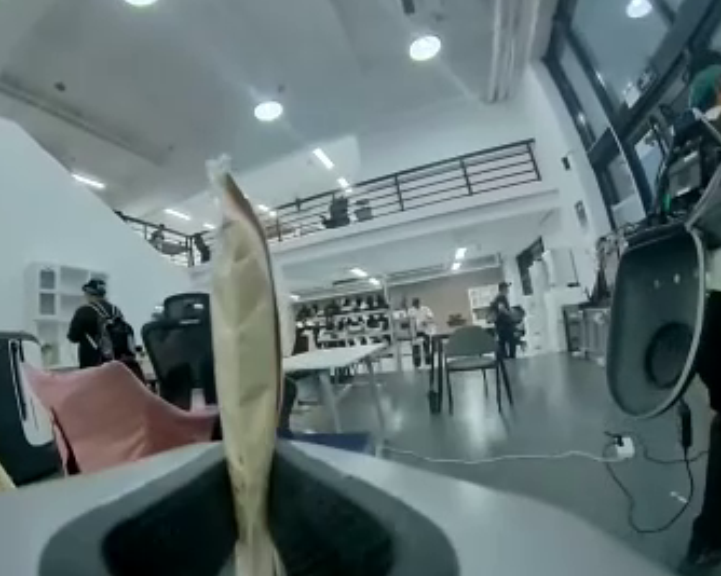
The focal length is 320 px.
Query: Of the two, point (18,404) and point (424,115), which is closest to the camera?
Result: Point (18,404)
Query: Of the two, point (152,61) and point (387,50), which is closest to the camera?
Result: Point (152,61)
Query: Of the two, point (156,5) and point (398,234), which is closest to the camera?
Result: Point (156,5)
